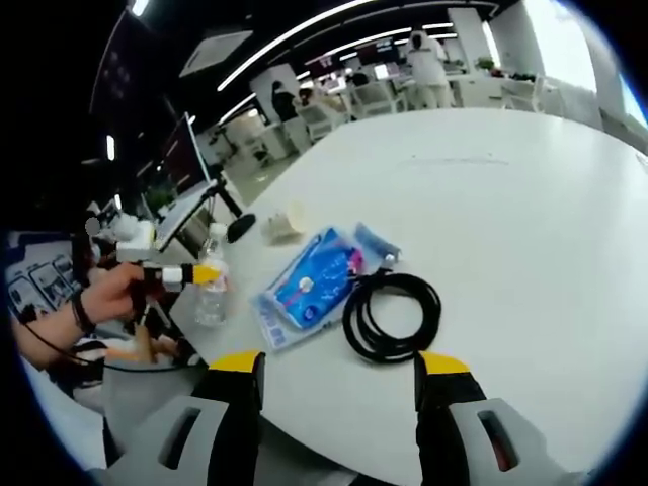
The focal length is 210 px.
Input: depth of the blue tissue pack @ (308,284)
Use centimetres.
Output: Roughly 28.8 centimetres.
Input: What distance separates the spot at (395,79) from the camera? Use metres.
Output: Roughly 2.322 metres from the viewpoint.
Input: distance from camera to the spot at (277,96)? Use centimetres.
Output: About 269.5 centimetres from the camera.
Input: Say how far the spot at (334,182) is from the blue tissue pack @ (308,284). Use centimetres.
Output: Just about 33.3 centimetres.
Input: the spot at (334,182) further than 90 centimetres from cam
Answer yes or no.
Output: No
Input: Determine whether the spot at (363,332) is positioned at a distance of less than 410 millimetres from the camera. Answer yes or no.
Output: Yes
